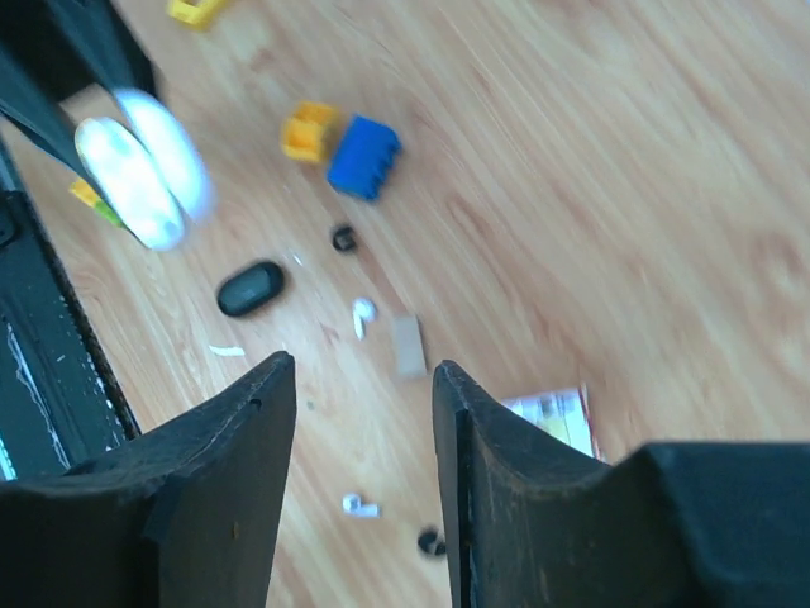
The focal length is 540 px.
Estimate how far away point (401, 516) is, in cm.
45.9
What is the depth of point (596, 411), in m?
0.445
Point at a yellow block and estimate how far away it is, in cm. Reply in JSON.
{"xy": [309, 129], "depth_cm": 46.9}
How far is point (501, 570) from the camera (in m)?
0.065
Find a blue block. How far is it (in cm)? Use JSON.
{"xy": [361, 164], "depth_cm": 47.3}
